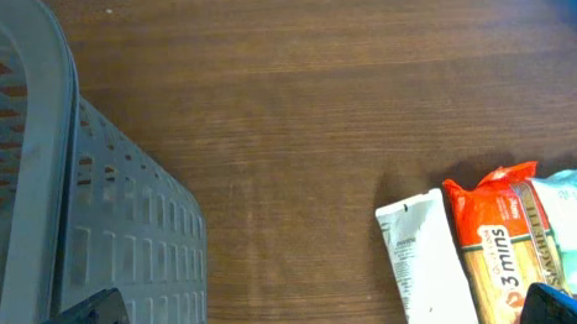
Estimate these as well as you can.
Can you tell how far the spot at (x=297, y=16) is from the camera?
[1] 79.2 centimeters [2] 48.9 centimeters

[2] 48.9 centimeters

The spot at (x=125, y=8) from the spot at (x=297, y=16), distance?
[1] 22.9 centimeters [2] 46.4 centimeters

[1] 22.9 centimeters

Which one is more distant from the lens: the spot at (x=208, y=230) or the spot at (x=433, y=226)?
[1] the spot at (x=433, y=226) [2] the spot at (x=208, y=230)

[2] the spot at (x=208, y=230)

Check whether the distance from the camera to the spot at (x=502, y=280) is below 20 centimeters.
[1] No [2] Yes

[1] No

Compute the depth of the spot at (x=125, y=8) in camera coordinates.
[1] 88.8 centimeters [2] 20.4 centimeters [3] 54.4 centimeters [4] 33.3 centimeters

[3] 54.4 centimeters

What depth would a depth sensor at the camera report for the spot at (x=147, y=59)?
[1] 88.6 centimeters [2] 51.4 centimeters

[2] 51.4 centimeters

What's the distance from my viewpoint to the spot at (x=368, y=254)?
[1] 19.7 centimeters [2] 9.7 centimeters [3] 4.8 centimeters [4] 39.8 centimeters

[4] 39.8 centimeters

